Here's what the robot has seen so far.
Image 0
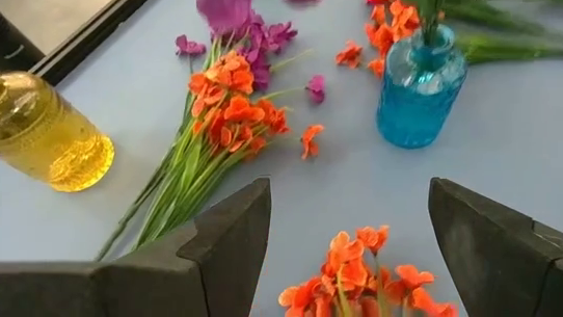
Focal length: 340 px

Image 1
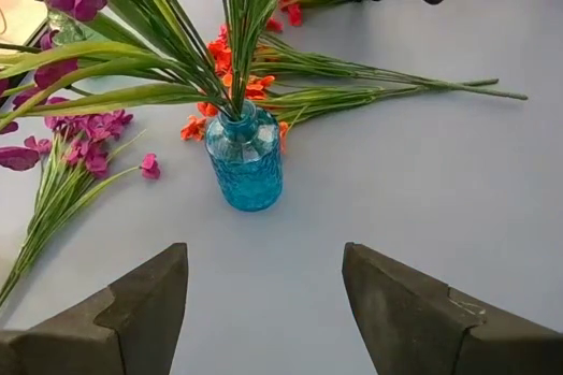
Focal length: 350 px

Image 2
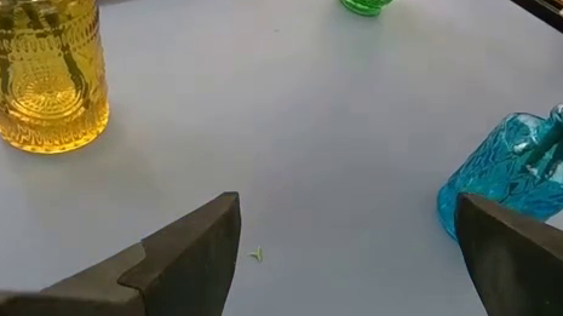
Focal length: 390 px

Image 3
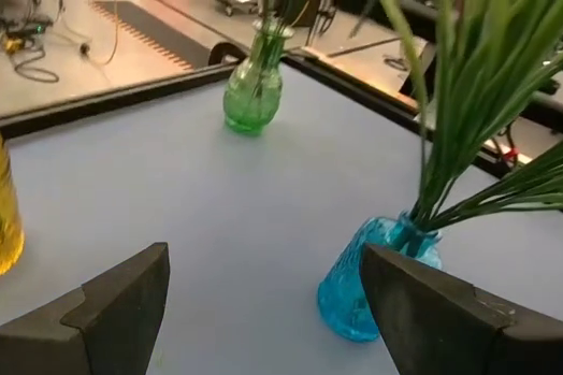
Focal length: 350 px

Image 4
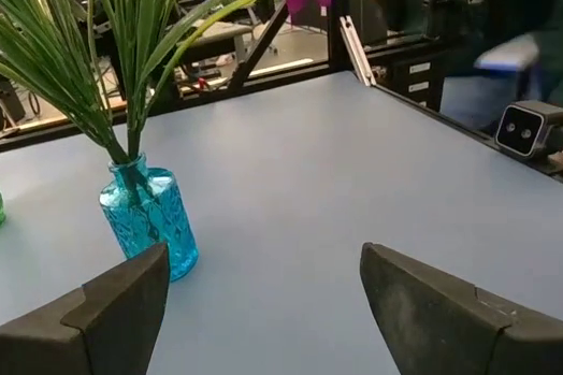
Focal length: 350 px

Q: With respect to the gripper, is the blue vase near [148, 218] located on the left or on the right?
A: Left.
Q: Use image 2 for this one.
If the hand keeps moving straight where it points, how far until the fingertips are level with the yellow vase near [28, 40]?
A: 9.5 cm.
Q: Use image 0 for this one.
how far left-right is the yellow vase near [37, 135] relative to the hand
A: 22.8 cm to the left.
